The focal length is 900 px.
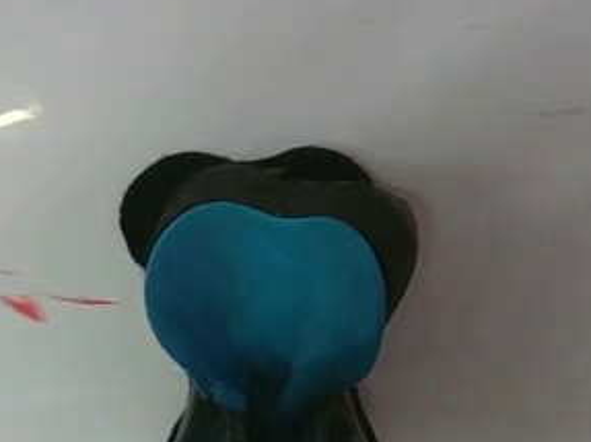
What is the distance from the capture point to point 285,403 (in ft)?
0.38

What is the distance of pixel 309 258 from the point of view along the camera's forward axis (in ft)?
0.37

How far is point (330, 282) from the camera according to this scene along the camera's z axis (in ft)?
0.37

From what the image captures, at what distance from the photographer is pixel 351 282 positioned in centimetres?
11.2

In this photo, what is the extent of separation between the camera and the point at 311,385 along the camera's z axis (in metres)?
0.12

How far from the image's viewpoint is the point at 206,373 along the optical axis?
0.12 m

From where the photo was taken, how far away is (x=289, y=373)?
0.12 metres

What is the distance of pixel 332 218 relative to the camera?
113mm
